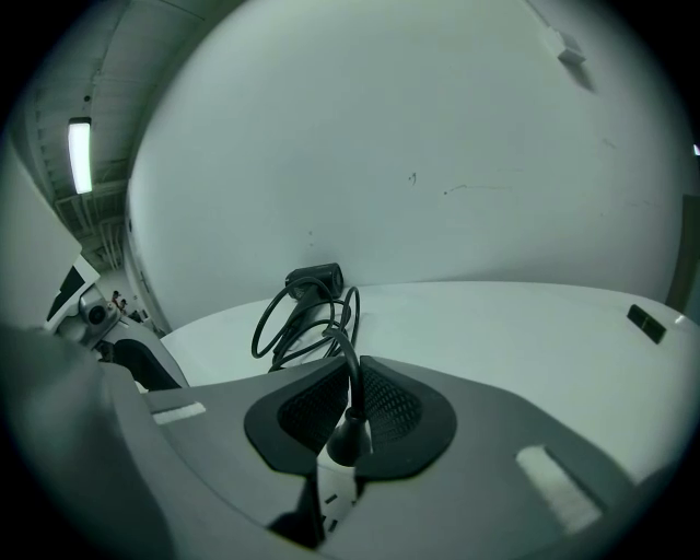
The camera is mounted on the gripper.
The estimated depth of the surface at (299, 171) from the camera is 32 centimeters.
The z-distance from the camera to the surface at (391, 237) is 32 centimeters.
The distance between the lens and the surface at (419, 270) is 33 centimeters.
